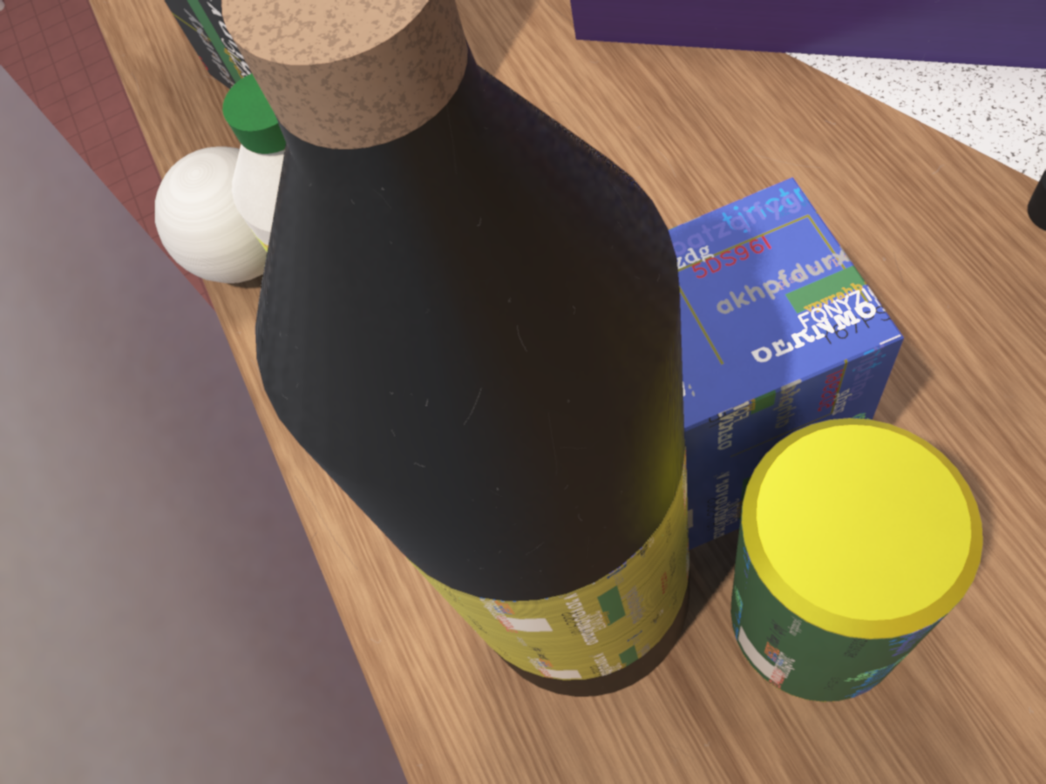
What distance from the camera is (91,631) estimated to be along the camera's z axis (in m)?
0.48

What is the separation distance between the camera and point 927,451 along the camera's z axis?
27.9 cm

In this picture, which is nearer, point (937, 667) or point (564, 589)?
point (564, 589)

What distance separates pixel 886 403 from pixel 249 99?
11.37 inches

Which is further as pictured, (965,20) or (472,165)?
(965,20)

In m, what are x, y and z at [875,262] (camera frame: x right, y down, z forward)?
(0.164, -0.060, 0.446)

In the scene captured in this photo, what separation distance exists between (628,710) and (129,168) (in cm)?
148.4

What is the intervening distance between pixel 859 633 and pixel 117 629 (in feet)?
1.31

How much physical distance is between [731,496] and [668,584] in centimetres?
7.2

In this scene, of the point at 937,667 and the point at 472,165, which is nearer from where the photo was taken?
the point at 472,165

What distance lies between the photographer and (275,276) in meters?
0.17

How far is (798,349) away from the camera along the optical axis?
0.973 ft

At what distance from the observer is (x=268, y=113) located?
35.6 cm

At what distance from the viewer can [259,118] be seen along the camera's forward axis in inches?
14.01

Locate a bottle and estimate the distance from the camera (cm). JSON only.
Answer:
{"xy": [475, 335], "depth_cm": 15.7}

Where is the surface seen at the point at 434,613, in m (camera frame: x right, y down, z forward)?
(-0.037, 0.094, 0.407)

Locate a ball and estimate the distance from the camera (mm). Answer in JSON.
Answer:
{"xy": [207, 219], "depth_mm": 447}

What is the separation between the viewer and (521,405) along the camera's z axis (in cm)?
16.6

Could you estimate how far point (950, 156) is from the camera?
0.47m
